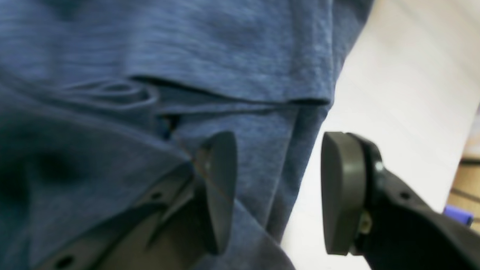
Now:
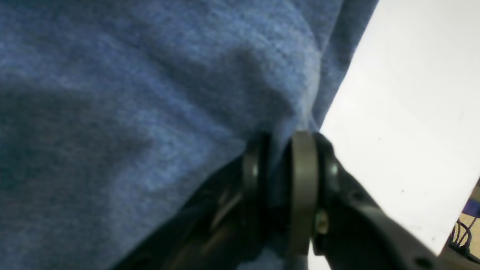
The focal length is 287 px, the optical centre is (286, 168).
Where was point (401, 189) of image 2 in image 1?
out of view
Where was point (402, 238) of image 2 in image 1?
on the gripper
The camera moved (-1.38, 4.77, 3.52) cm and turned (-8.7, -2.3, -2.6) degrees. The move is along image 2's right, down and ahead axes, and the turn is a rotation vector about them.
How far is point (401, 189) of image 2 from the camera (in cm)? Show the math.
In image 1: out of view, so can't triangulate
Estimated depth ≈ 14.6 cm
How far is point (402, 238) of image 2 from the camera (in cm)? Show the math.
In image 1: it moves with the camera, so can't triangulate
Estimated depth ≈ 6.8 cm
